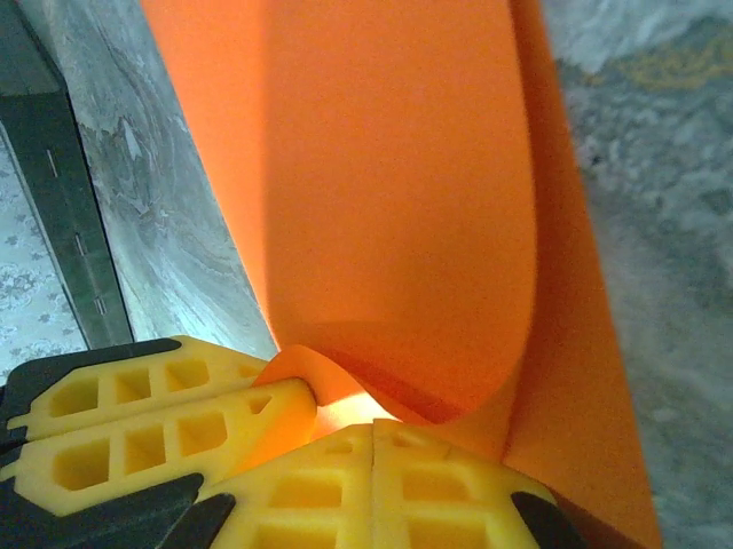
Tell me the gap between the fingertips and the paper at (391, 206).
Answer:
52 mm
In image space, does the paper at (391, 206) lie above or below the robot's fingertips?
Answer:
above
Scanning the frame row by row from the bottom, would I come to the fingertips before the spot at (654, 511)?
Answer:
no
